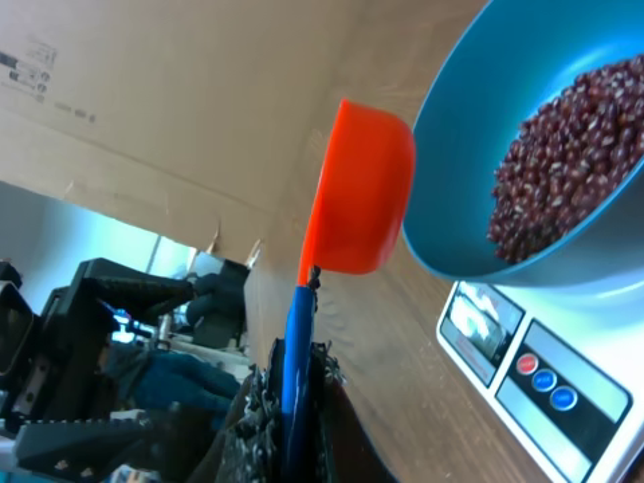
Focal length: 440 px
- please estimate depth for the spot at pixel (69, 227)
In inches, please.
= 119.2
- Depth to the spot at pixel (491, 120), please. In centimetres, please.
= 27.9
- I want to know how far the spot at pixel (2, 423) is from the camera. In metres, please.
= 0.249
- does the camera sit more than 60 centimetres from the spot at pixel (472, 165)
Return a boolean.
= false
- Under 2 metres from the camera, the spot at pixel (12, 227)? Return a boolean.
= false
